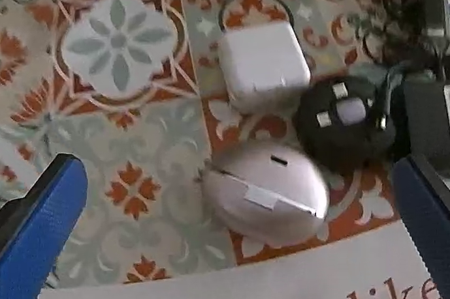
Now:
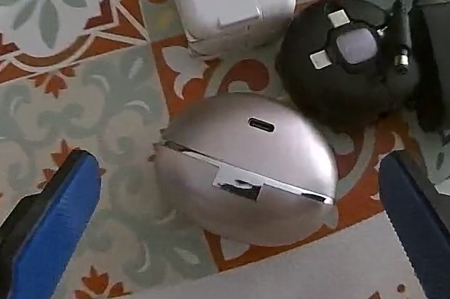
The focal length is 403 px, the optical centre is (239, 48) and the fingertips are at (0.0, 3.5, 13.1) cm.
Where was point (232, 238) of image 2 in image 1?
[252, 239]
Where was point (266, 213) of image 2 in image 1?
[279, 222]
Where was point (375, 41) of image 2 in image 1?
[365, 109]
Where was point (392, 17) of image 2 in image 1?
[379, 92]
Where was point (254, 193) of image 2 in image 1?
[272, 207]
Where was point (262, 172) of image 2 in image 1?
[279, 193]
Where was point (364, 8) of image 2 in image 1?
[360, 84]
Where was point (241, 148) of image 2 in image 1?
[263, 176]
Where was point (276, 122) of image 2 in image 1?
[289, 160]
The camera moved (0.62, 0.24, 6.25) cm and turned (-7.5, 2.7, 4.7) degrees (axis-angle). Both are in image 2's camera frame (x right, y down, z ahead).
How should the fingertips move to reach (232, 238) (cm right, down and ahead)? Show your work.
Match in image 1: (252, 239)
Lens distortion: too large to triangulate
Depth by eye ≈ 12.4 cm
Right of the camera ≈ -0.2 cm
Down from the camera ≈ 6.4 cm
From the fingertips = (right, down, depth) − fingertips = (-0.2, 6.4, 12.4) − (0.0, 3.5, 13.1) = (-0.2, 2.9, -0.7) cm
Would the fingertips close on that exact spot? no
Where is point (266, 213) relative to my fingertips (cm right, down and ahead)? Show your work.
Match in image 1: (279, 222)
Lens distortion: too large to triangulate
Depth by eye ≈ 11.9 cm
Right of the camera ≈ 0.8 cm
Down from the camera ≈ 5.2 cm
From the fingertips = (right, down, depth) − fingertips = (0.8, 5.2, 11.9) − (0.0, 3.5, 13.1) = (0.8, 1.7, -1.2) cm
Would the fingertips close on that exact spot? maybe
